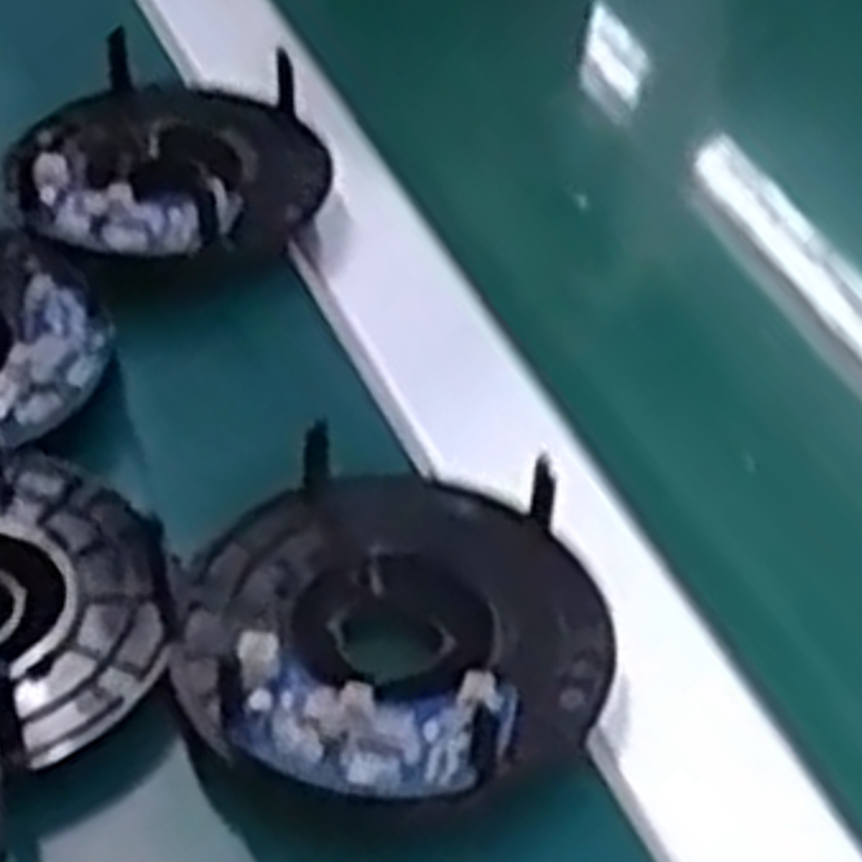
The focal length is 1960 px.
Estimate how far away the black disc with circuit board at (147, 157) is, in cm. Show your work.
Endpoints: (5, 159), (333, 159)
Actual size ≈ 10.3 cm
Size in pixels = 333 − 5 = 328 px
Distance from the camera = focal length × actual size ÷ size in pixels = 1960 × 10.3 ÷ 328 = 61.5 cm
